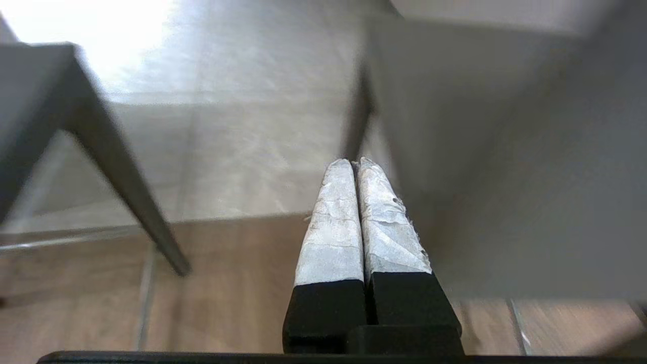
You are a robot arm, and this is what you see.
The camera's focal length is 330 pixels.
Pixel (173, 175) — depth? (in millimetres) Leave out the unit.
948

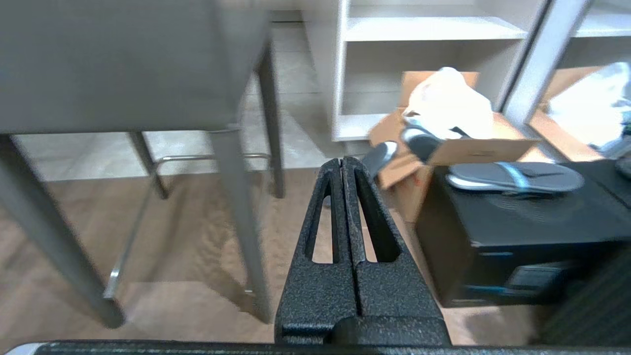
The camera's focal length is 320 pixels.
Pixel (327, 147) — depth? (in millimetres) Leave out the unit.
1231

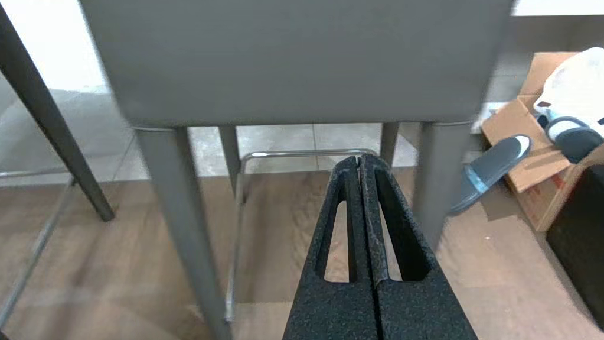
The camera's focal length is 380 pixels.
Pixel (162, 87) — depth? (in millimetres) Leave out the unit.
371

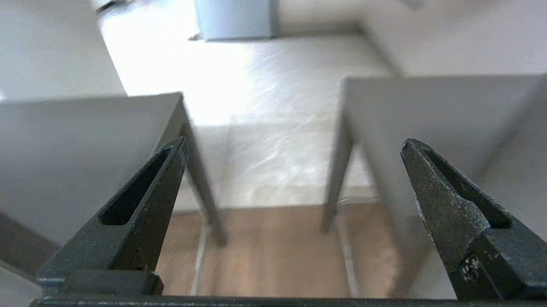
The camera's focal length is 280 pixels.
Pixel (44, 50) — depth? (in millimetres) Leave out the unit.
817

